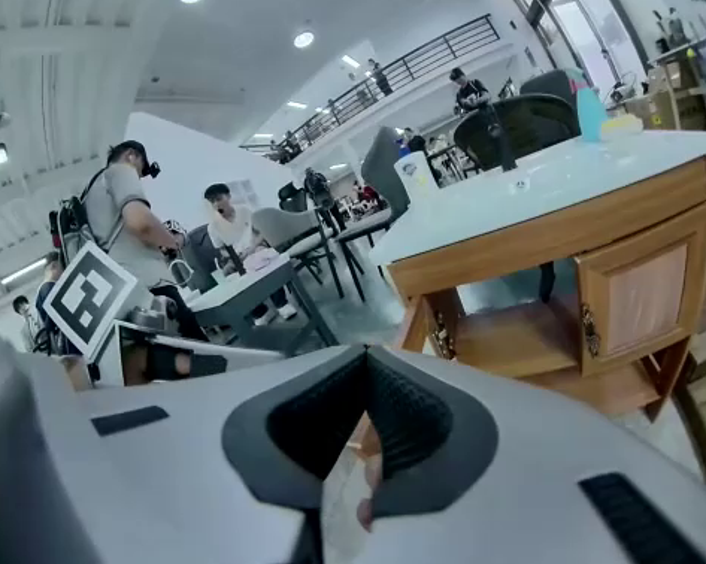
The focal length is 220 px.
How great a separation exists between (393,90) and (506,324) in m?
6.453

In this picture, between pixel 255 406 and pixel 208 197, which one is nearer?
pixel 255 406

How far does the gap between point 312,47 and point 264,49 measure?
1.224 metres

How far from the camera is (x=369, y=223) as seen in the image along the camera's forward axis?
111.5cm

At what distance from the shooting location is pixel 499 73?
3.381 m

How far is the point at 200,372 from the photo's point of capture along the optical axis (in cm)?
14.2

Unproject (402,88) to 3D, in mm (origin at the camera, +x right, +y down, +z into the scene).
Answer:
(1183, -4797, 4295)

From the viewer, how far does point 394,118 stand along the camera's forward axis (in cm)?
491.1

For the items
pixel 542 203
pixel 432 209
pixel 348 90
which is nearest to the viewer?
pixel 542 203

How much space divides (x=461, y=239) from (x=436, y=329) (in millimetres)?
181

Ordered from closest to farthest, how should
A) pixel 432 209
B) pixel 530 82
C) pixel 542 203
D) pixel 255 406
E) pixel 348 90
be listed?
pixel 255 406
pixel 542 203
pixel 432 209
pixel 530 82
pixel 348 90

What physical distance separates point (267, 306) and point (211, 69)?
583.1cm

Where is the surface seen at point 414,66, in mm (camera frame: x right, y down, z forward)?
(1477, -5355, 3962)

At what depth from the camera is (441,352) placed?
419 millimetres

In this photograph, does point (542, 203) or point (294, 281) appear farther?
point (294, 281)

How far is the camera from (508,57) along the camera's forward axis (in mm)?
2910

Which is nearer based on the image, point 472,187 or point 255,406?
point 255,406

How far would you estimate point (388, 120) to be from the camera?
195.44 inches

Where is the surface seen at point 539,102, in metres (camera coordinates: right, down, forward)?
(0.622, -0.574, 0.455)

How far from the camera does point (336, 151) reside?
18.760 ft

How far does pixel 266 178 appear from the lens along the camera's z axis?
4.505 m

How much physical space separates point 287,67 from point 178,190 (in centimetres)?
448.3

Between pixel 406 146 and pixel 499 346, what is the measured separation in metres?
0.560
